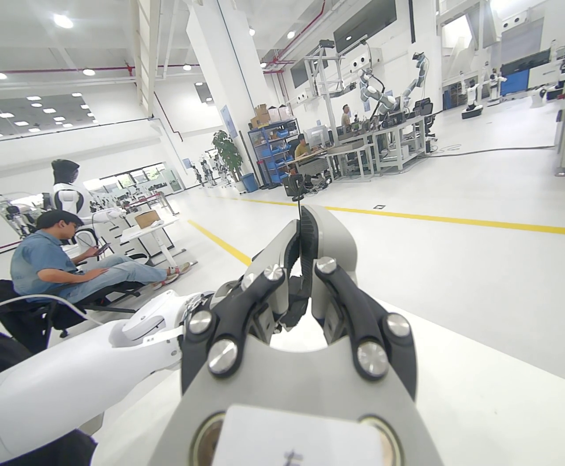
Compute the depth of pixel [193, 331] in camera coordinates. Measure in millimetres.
66 mm.
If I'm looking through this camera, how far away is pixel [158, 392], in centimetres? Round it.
44 cm.
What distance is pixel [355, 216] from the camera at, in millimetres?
2542 mm.
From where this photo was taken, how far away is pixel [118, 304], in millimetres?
2203 mm.
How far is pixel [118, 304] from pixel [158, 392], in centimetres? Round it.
251 cm.
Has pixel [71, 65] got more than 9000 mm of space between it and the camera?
Nope.
